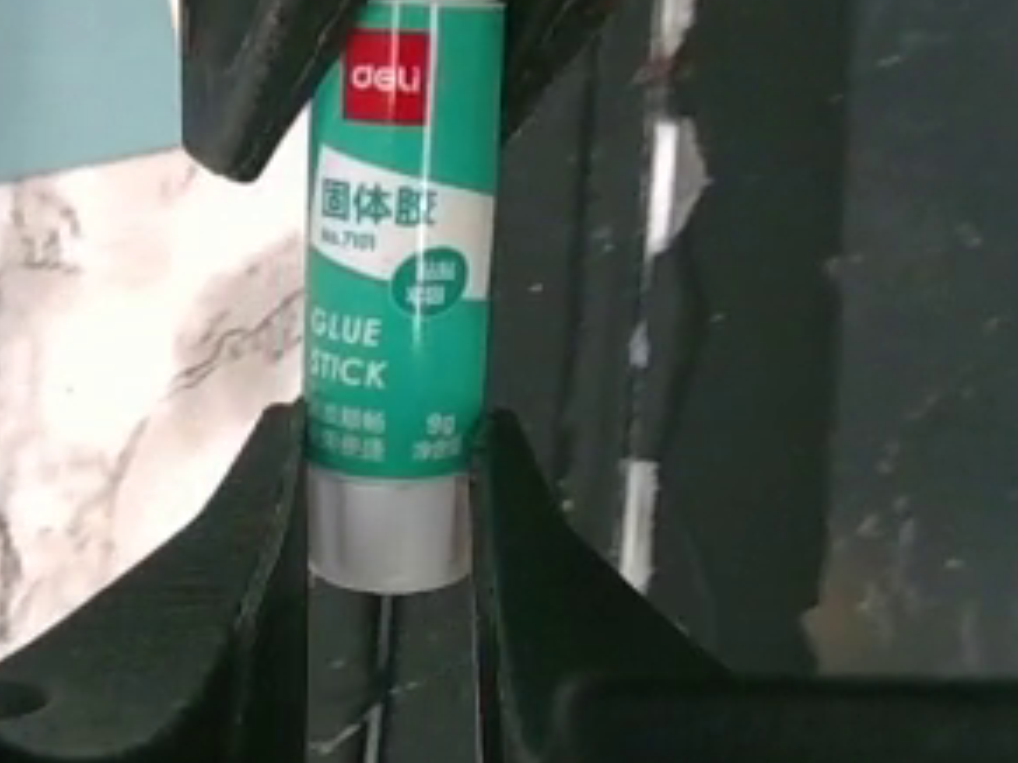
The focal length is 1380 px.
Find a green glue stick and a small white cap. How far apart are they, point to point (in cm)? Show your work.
Green glue stick: at (407, 96), depth ≈ 13.0 cm
Small white cap: at (386, 533), depth ≈ 13.7 cm
Difference across the image ≈ 4.3 cm
Depth difference = 13.7 − 13.0 = 0.7 cm
Distance = √(difference across the image² + depth difference²) = √(4.3² + 0.7²) = 4.4 cm
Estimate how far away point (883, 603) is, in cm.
39.5
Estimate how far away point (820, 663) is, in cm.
38.7
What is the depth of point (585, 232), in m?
0.381
